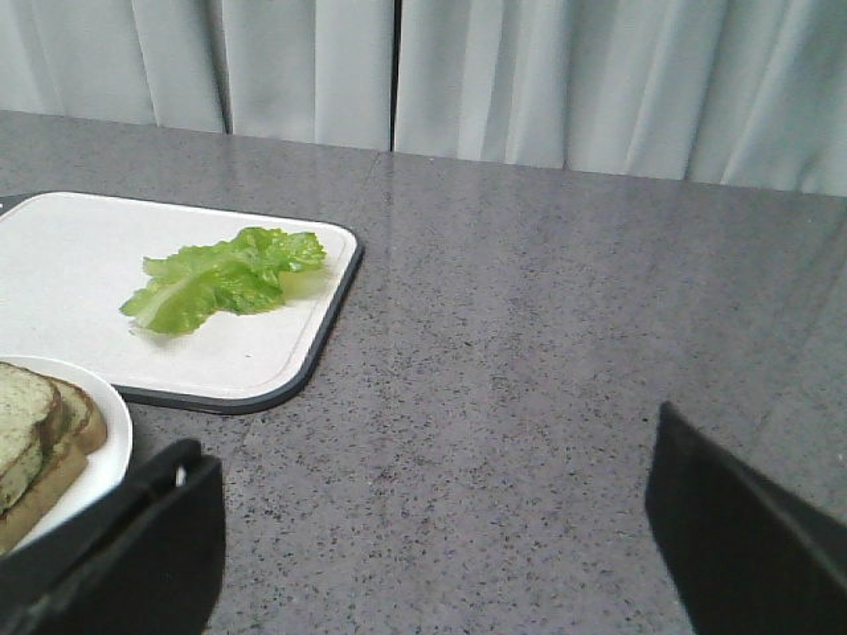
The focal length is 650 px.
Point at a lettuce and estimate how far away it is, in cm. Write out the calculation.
Position in the image: (225, 278)
Edge pixels: (119, 308), (323, 251)
Size in pixels = sqrt((323 - 119)^2 + (308 - 251)^2) = 212 px
Physical size ≈ 14.7 cm
Depth = focal length * physical size / size in pixels = 650 * 14.7 / 212 = 45.1 cm
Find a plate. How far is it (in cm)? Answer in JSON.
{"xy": [113, 437], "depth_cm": 35.0}
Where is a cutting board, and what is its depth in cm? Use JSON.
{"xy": [80, 238], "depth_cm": 54.2}
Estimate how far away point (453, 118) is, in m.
0.744
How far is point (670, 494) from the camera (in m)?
0.107
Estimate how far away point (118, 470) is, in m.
0.326
